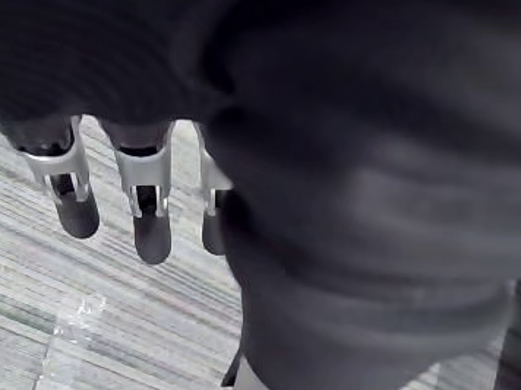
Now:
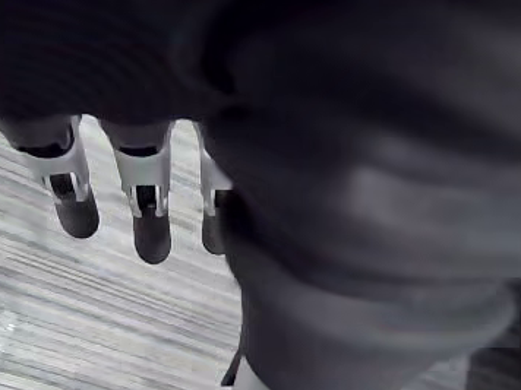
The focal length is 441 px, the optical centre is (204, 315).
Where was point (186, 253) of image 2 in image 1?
hidden
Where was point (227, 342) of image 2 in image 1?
hidden
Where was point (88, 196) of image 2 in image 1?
on the gripper
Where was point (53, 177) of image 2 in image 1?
on the gripper
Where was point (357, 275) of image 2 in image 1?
on the gripper
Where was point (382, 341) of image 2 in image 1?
on the gripper
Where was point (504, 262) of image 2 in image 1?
on the gripper
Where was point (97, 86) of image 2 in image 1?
on the gripper
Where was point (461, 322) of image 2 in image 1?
on the gripper
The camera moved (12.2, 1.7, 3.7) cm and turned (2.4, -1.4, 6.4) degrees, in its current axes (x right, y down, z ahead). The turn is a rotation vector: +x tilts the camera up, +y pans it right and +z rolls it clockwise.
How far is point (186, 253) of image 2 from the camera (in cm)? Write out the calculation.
Match in image 1: hidden, so can't triangulate
Depth by eye ≈ 66.2 cm
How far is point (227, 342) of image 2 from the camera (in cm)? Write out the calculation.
Match in image 1: hidden, so can't triangulate
Depth by eye ≈ 66.6 cm
